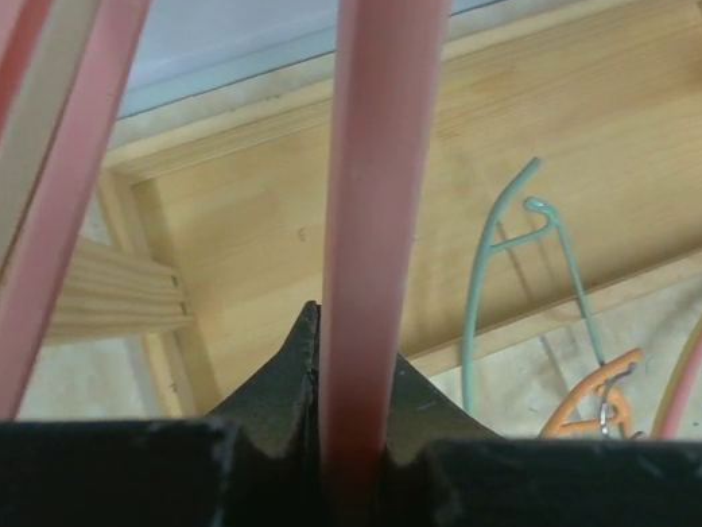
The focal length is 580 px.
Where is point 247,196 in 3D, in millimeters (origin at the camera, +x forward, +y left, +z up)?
(478, 86, 56)

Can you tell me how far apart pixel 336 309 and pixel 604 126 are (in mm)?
499

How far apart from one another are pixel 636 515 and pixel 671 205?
531 mm

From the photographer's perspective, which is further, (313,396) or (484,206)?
(484,206)

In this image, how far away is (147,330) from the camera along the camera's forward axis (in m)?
0.361

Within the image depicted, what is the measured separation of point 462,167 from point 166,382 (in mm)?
289

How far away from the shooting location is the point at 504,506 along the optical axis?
0.109ft

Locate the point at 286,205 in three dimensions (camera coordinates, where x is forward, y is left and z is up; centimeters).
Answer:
(47.8, 5.4, 4.8)

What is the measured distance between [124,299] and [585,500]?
1.097 ft

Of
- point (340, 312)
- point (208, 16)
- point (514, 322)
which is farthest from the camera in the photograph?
point (208, 16)

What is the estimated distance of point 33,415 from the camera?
462 millimetres

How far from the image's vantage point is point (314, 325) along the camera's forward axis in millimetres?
128

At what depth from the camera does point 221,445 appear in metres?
0.036

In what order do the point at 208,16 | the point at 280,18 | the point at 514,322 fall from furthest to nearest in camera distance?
the point at 280,18, the point at 208,16, the point at 514,322

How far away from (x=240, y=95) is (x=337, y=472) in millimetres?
437

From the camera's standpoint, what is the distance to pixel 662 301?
19.10 inches

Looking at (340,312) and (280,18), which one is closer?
(340,312)

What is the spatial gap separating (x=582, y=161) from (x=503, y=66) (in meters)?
0.106

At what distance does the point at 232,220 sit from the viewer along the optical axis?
47.4 centimetres

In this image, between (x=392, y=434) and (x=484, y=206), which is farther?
(x=484, y=206)

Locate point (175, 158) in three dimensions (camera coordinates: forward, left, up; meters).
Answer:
(0.460, 0.140, 0.084)

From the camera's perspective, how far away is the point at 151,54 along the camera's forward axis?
19.21 inches

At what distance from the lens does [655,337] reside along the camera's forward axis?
48.1 centimetres
